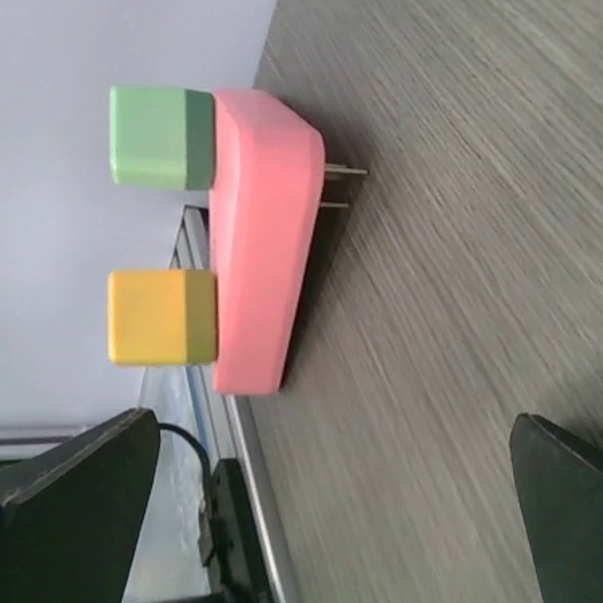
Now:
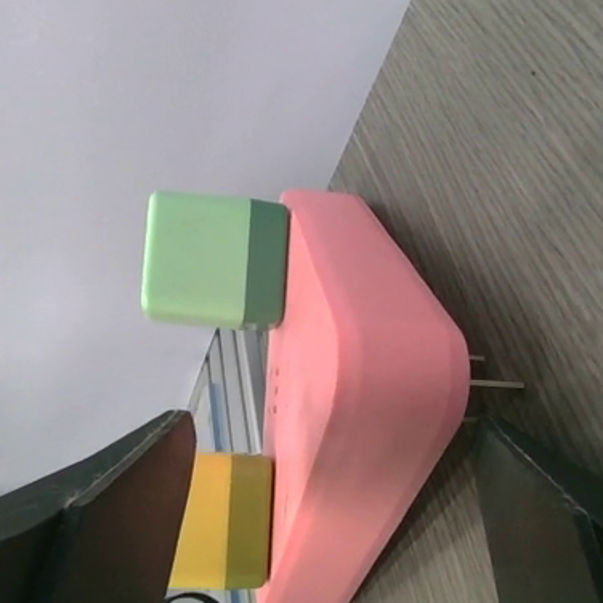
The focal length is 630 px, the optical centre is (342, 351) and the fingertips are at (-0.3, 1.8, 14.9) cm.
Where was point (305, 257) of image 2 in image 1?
[226, 124]
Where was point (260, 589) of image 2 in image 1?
[212, 365]
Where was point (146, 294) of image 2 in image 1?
[114, 160]
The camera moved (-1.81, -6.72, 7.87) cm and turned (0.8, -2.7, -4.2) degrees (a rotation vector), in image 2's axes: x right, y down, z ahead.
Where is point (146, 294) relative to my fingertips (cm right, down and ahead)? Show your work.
Same point in image 1: (114, 160)
Lens distortion: small
Without the rotation = (114, 160) rotated by (-0.8, 2.7, 4.2) degrees = (162, 158)
Disparity in y = 158 − 294 = -136 px
Pixels from centre = 158 − 351 = -193 px
Depth = (focal length × move down − pixels from centre × move ahead) / disparity = (630 × (-6.72) − (-193) × 7.87) / (-136) = (-4233.6 − (-1518.91)) / (-136) = -2714.69 / (-136) = 20.0 cm
Right of the camera = (x − centre x) × depth / focal length = (146 − 342) × 20.0 / 630 = -6.2 cm
Down from the camera = (y − centre y) × depth / focal length = (294 − 351) × 20.0 / 630 = -1.8 cm
From the fingertips = (right, down, depth) − fingertips = (-6.2, -1.8, 20.0) − (-0.3, 1.8, 14.9) = (-5.9, -3.6, 5.1) cm
Would the fingertips close on that exact spot? no
